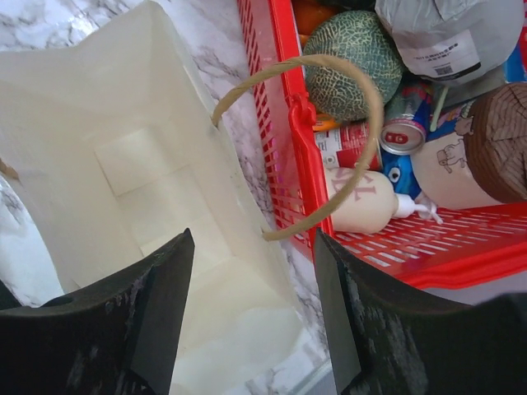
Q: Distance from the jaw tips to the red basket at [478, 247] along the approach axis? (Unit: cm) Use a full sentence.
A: In the gripper's forward direction, the gap from the tips to the red basket at [478, 247] measures 7.1cm.
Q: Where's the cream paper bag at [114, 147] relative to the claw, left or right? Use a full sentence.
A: The cream paper bag is positioned to the gripper's left.
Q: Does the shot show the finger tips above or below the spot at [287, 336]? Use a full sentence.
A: In the shot, the finger tips are above the spot at [287, 336].
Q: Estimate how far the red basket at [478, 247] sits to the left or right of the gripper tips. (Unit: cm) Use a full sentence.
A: The TCP must translate sideways to align with the red basket at [478, 247], by 20.0cm to the right.
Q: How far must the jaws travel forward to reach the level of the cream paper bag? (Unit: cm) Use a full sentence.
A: Along where the gripper points, the separation between its tips and the cream paper bag is 24.5cm.
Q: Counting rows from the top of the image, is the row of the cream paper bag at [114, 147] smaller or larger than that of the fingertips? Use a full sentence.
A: The row number is smaller for the cream paper bag at [114, 147].
